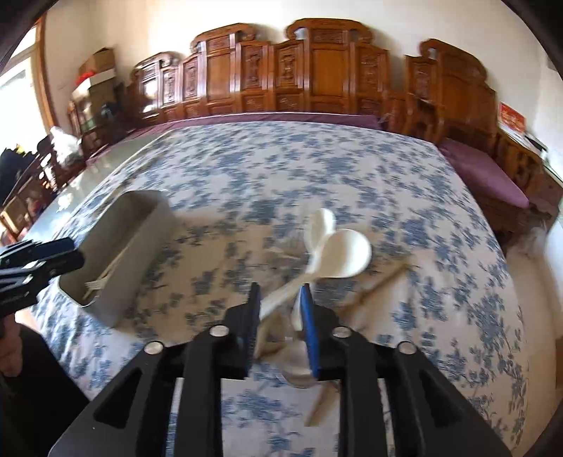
depth from camera for the point at 164,277
Answer in cm. roughly 24.5 centimeters
How far is the point at 347,93 from where the picture was taken (cm)? roughly 100.2 centimeters
If I'm looking through this camera, how far away is the point at 374,96 (cm)? roughly 96.3 centimeters
What depth does the camera see the point at 418,321 at (cm)? roughly 18.4 centimeters
Guess how far the point at 252,124 is from the lens. Answer in cm. roughly 64.1 centimeters
The point at 276,293 closer than the point at 338,140? Reply YES or NO. YES
how far between the point at 338,140 and the point at 276,293
Answer in cm. roughly 45.0 centimeters
